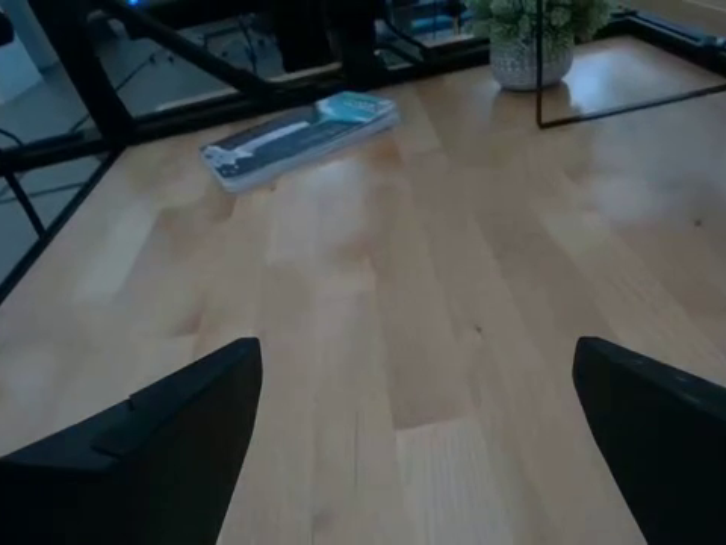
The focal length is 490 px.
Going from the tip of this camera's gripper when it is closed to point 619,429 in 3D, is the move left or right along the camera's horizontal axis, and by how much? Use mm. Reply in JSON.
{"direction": "right", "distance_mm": 34}

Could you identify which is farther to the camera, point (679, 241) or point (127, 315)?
point (127, 315)

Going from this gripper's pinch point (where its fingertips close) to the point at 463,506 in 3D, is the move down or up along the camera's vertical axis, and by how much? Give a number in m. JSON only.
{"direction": "down", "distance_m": 0.085}

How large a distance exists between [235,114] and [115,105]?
0.164 meters

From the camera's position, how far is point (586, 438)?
22.9 centimetres

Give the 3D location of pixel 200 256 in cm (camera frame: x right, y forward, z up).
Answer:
(-14.2, 43.1, 1.4)

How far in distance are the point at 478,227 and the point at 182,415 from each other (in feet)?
1.091

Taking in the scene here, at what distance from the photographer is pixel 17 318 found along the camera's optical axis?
16.33 inches

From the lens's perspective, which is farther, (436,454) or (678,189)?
(678,189)

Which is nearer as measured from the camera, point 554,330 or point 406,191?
point 554,330

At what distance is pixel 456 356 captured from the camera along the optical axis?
284 mm

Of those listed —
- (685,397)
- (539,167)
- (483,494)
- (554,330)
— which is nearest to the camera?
(685,397)

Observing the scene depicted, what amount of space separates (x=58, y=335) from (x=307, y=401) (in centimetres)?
23.2

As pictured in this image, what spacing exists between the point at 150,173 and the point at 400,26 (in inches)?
15.64

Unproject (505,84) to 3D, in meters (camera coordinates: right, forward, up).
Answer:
(0.169, 0.574, 0.222)

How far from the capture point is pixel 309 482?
0.241m

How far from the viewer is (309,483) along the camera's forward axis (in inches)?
9.49

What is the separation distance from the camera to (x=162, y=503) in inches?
2.63

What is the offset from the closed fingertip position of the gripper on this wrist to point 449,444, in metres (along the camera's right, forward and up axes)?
(0.031, 0.132, -0.066)

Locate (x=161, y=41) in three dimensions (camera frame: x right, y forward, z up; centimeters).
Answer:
(-26.1, 63.5, 29.8)

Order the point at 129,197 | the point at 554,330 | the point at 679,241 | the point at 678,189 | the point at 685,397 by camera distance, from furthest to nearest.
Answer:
1. the point at 129,197
2. the point at 678,189
3. the point at 679,241
4. the point at 554,330
5. the point at 685,397

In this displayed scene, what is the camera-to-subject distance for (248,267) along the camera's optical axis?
403 mm

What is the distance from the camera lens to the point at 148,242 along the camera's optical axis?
1.548ft

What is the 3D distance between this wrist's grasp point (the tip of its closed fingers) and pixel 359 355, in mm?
195

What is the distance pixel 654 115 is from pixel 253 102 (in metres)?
0.503

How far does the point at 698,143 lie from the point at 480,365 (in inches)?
11.98

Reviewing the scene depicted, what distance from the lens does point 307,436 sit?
0.861 ft
